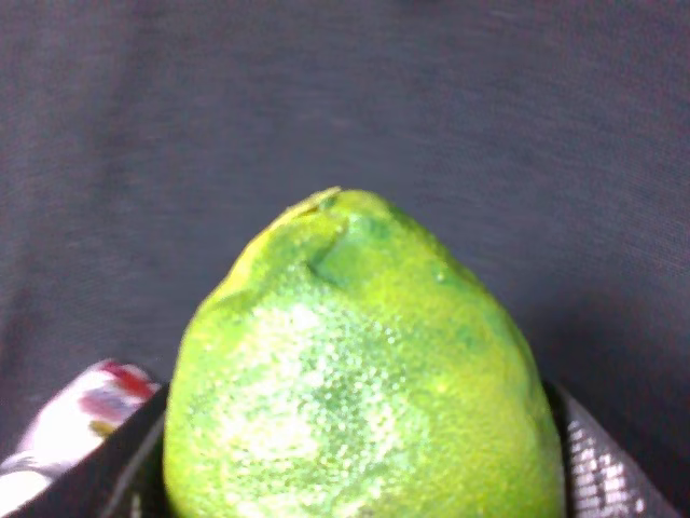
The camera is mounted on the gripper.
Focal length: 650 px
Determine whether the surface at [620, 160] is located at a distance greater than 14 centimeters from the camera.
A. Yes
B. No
A.

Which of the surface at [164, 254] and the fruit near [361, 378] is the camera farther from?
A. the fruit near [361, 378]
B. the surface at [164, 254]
B.

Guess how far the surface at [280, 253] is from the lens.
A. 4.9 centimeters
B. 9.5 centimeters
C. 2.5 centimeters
B.

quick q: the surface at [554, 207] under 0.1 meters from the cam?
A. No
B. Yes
A.

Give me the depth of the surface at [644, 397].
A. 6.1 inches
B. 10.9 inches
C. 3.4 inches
B.

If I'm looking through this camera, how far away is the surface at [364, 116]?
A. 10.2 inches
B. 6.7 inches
A.

